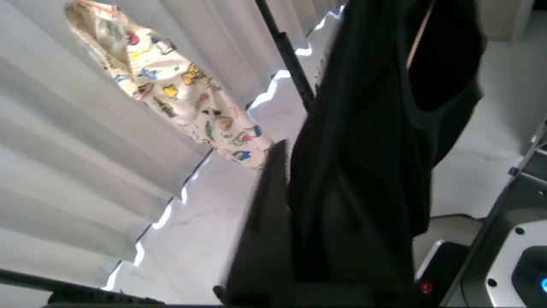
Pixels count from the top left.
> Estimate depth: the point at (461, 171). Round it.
The point at (461, 171) sits about 41 in away.
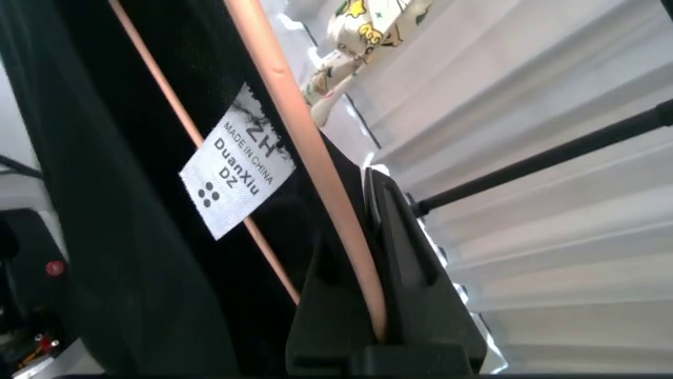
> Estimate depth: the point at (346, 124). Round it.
The point at (346, 124) sits about 57 in away.
